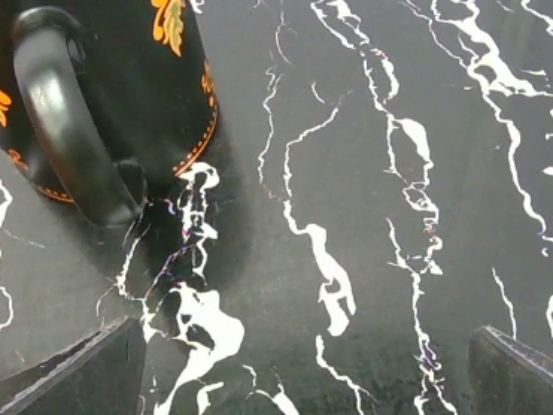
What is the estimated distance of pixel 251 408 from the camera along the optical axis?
0.21m

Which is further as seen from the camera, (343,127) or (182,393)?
(343,127)

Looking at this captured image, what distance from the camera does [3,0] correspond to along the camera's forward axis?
0.18m

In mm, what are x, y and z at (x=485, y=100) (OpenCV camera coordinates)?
(101, -51, 283)

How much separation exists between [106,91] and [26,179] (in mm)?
95

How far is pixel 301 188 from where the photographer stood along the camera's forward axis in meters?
0.27

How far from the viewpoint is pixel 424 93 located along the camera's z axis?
291 mm

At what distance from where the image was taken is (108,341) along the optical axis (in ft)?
0.42

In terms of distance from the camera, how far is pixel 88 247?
0.855ft

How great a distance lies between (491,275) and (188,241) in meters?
0.13

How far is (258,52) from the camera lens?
1.052ft

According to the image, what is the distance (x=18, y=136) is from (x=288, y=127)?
0.12 metres

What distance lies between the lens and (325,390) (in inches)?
8.29

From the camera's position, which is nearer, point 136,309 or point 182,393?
point 182,393

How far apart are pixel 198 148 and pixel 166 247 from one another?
0.171 ft

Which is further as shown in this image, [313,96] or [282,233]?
[313,96]

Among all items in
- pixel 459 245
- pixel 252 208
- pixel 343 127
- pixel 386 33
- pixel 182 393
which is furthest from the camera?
pixel 386 33

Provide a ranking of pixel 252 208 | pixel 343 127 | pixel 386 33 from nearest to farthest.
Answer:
pixel 252 208
pixel 343 127
pixel 386 33

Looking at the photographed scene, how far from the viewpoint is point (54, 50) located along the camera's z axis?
0.18 m

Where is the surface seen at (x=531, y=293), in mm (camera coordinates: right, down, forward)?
(100, 34, 223)

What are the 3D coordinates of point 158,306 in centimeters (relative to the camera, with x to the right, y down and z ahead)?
(-4.8, 4.1, 23.9)

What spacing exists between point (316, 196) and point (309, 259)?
3.2 centimetres

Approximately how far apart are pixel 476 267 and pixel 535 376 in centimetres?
13.5
